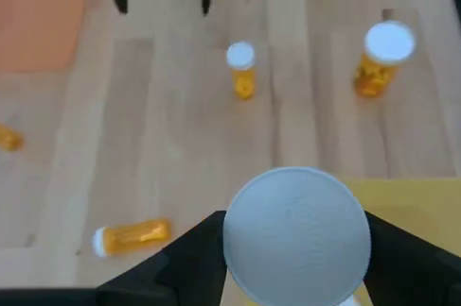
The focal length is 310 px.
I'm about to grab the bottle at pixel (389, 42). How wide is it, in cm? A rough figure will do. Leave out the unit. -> 4
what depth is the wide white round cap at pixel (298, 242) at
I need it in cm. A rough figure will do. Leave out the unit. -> 9
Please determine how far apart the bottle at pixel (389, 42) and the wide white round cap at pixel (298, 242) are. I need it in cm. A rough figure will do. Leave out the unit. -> 26
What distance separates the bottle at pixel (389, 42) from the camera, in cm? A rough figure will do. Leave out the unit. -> 28
